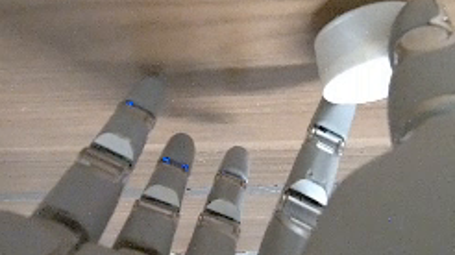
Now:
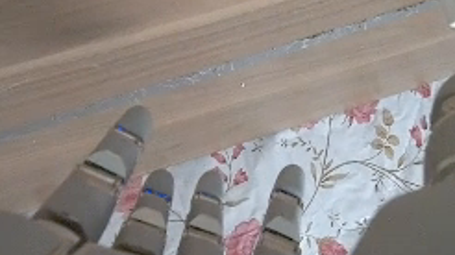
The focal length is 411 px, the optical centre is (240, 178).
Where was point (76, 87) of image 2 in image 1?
hidden
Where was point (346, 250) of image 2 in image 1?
out of view
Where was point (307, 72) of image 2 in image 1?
hidden
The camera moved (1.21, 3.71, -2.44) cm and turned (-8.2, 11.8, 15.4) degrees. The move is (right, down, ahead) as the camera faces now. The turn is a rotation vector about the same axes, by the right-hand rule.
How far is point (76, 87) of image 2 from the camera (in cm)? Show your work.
Match in image 1: hidden, so can't triangulate
Depth by eye ~ 30.0 cm
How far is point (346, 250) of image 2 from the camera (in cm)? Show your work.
Match in image 1: out of view, so can't triangulate
Depth by eye ~ 60.8 cm
